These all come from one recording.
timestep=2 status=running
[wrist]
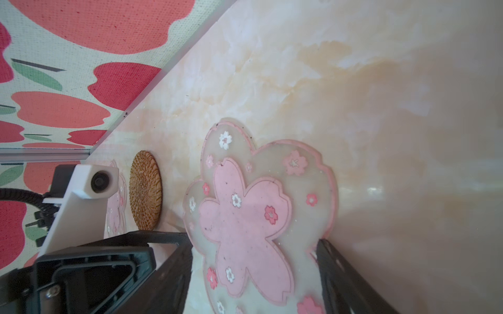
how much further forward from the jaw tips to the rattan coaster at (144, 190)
The axial distance from the jaws to the rattan coaster at (144, 190) is 0.134 m.
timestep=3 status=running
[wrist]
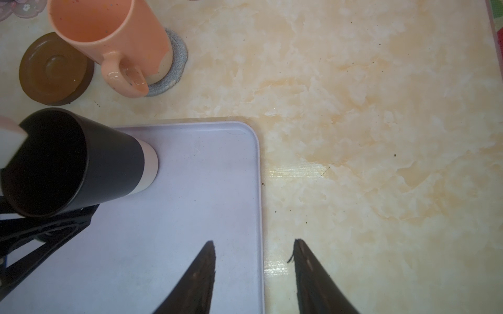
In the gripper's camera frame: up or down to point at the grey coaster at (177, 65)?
In image space, the end effector points at the grey coaster at (177, 65) after moving up.
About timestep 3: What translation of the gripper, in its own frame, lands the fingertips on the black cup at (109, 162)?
My fingers reach the black cup at (109, 162) once I move 0.132 m to the left, 0.004 m up and 0.080 m forward.
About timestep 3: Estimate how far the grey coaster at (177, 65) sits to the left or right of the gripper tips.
Seen from the wrist camera, the grey coaster at (177, 65) is offset from the fingertips by 0.111 m to the left.
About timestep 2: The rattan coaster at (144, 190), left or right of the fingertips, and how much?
The arm's lateral step to align the jaws with the rattan coaster at (144, 190) is 0.148 m to the left.
